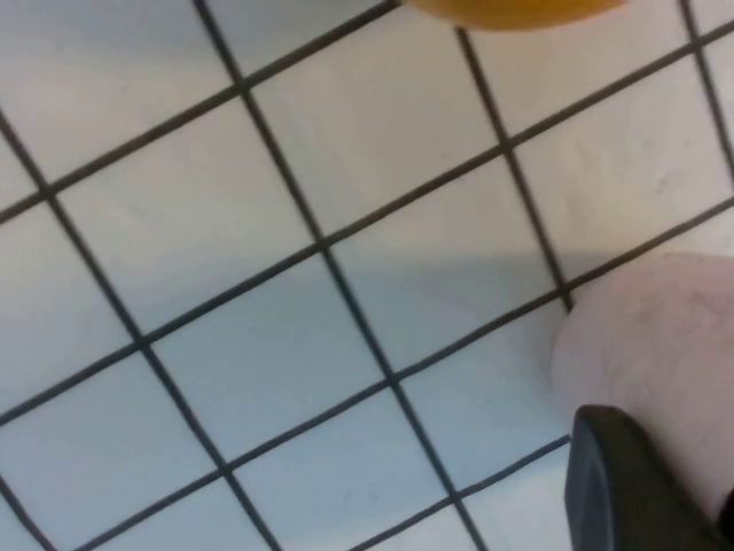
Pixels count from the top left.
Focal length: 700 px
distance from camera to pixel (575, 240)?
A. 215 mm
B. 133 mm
A
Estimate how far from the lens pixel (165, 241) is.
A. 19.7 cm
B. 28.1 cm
A
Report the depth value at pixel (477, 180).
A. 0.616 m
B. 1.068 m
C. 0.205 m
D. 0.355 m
C
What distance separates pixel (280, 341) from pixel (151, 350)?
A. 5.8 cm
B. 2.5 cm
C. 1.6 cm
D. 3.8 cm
D
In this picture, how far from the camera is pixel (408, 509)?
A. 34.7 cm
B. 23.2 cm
B
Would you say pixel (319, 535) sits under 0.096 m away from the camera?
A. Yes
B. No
B
